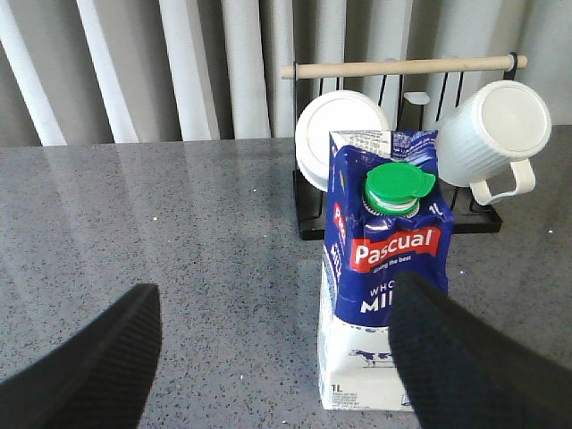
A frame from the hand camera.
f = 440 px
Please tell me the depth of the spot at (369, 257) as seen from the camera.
The camera sees the spot at (369, 257) at a depth of 23.0 cm.

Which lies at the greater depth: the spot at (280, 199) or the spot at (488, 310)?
From the camera's viewpoint, the farther of the spot at (280, 199) and the spot at (488, 310) is the spot at (280, 199).

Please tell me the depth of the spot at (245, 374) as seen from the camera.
The distance from the camera to the spot at (245, 374) is 35.3 cm.

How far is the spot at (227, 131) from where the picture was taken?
In camera coordinates, the spot at (227, 131) has a depth of 69.9 cm.

